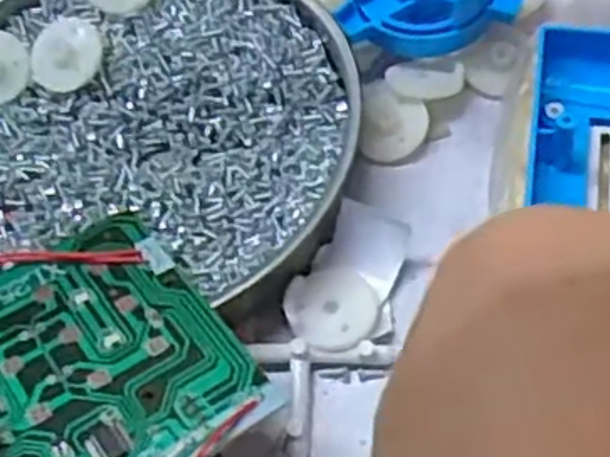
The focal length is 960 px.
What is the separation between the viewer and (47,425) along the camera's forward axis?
21.2 centimetres

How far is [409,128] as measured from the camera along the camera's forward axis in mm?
277

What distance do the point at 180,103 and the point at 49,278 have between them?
0.073 meters

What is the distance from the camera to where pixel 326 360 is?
243mm

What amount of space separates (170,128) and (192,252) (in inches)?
1.71

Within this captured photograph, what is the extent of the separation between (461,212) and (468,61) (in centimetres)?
4.9

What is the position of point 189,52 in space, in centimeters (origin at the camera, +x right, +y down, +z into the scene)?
(-3.5, -5.3, 29.0)

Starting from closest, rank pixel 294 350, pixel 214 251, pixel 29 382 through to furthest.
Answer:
pixel 29 382, pixel 294 350, pixel 214 251

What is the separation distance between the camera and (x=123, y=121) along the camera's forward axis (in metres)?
0.288

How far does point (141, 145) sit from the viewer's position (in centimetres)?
28.8

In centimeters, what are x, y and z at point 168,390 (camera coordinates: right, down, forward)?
(-3.0, 3.6, 21.6)

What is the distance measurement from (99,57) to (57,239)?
0.058 m

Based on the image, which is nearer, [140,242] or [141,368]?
[141,368]

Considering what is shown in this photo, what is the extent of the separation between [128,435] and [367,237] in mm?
84

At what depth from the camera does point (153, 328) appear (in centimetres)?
22.8

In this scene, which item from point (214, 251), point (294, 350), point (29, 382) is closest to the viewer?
point (29, 382)

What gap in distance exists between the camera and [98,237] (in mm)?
248

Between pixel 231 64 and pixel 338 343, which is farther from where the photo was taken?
pixel 231 64

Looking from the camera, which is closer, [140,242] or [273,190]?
[140,242]

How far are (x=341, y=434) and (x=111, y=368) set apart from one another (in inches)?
2.30

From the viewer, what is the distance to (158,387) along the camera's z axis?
21.7 cm

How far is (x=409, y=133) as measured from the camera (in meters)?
0.277

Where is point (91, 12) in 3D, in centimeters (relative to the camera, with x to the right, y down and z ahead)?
(-6.6, -6.7, 29.8)
